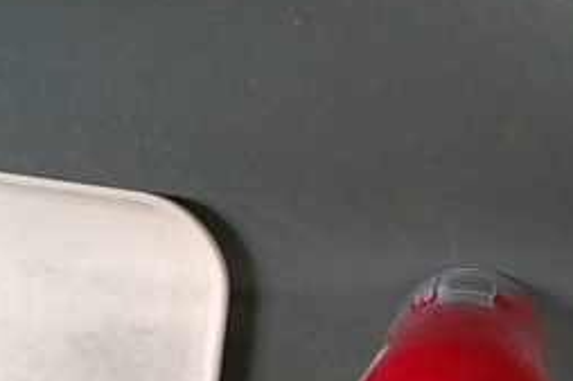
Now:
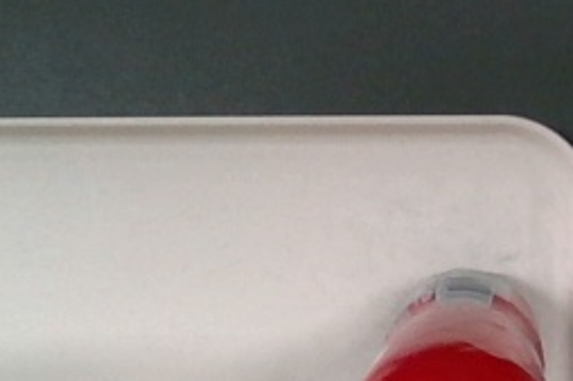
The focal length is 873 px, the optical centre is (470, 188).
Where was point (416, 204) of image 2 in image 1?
[57, 265]
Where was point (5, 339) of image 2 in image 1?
out of view
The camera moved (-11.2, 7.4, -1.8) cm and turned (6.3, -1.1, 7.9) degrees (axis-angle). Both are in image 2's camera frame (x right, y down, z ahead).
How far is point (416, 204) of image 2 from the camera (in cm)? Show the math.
Same point in image 1: (57, 265)
Lens distortion: small
With the camera's turn undone = (57, 265) rotated by (-6.3, 1.1, -7.9) degrees = (91, 418)
Disparity in x = 91 - 416 = -325 px
Pixels from centre = 91 - 470 = -379 px
Depth = (focal length · move right - pixels from centre · move ahead) / disparity = (873 · (-11.2) - (-379) · (-1.8)) / (-325) = (-9777.6 - 682.2) / (-325) = -10459.8 / (-325) = 32.2 cm
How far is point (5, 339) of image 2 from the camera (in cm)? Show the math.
Same point in image 1: out of view, so can't triangulate
Depth ≈ 32.1 cm
